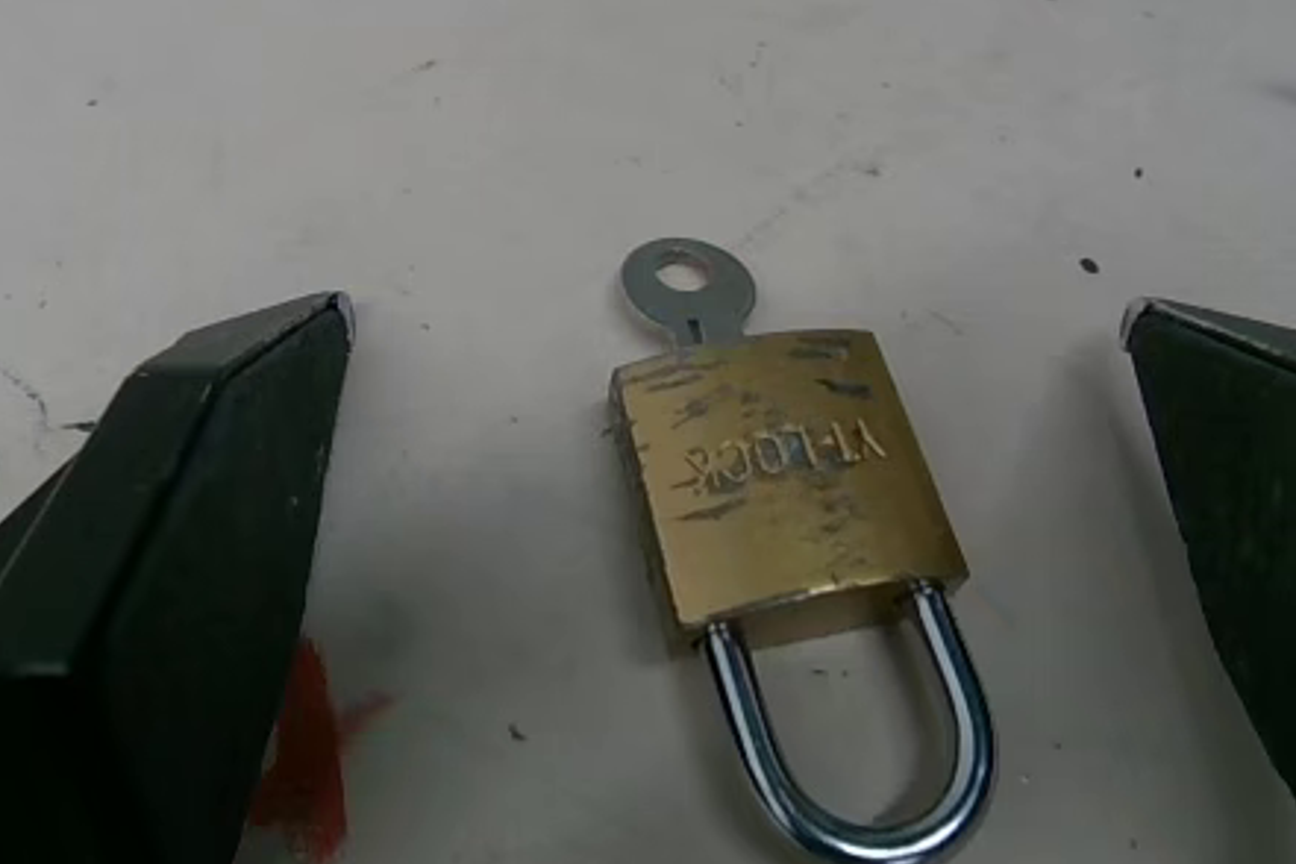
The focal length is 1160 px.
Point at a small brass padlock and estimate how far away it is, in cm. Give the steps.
Location: (771, 451)
Opposite edges: (666, 594), (940, 503)
Span in the image = √((940 - 666)² + (594 - 503)²) = 289 px
True span ≈ 2.3 cm
Distance = focal length · true span / span in the image = 1160 · 2.3 / 289 = 9.2 cm
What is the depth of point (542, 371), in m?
0.103
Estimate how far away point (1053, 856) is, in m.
0.082
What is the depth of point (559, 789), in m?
0.082
